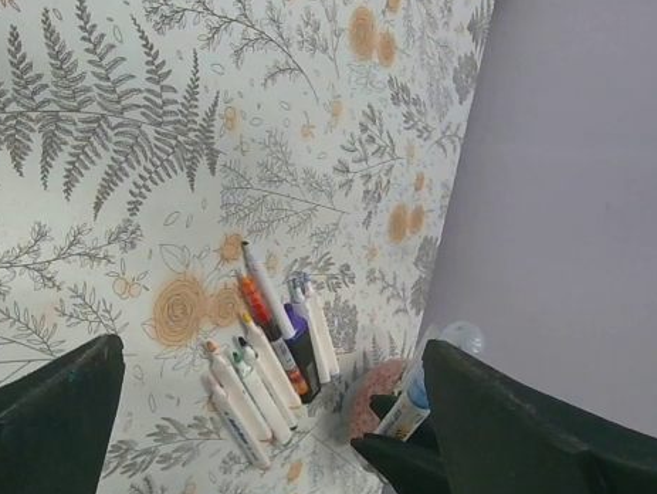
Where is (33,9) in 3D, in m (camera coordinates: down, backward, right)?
(-0.102, -0.233, -0.127)

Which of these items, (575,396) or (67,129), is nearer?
(67,129)

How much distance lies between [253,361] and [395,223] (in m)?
0.23

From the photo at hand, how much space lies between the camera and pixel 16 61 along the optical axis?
23.0 cm

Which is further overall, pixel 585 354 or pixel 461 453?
pixel 585 354

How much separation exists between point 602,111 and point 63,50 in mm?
572

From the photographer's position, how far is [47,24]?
240mm

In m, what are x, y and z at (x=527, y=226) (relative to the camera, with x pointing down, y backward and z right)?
(-0.022, -0.652, 0.223)

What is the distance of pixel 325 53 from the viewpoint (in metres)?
0.41

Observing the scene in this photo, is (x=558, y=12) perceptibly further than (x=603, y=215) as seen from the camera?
Yes

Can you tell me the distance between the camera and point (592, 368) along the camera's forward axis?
592 millimetres

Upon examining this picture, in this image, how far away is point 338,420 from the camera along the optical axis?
0.52m

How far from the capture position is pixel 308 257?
0.43m

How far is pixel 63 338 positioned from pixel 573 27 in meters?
0.65

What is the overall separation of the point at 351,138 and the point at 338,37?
7.7cm

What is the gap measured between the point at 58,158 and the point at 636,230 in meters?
0.56

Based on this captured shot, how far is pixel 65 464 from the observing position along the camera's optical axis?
4.12 inches

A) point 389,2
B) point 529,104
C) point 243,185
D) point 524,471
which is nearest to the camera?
point 524,471

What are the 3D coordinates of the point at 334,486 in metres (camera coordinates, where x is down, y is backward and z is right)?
(0.233, -0.530, 0.006)

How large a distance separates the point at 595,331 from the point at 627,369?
47 mm

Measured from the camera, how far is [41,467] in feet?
0.31

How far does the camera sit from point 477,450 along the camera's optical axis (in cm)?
11.2

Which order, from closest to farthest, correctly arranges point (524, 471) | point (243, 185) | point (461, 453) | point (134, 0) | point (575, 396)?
1. point (524, 471)
2. point (461, 453)
3. point (134, 0)
4. point (243, 185)
5. point (575, 396)
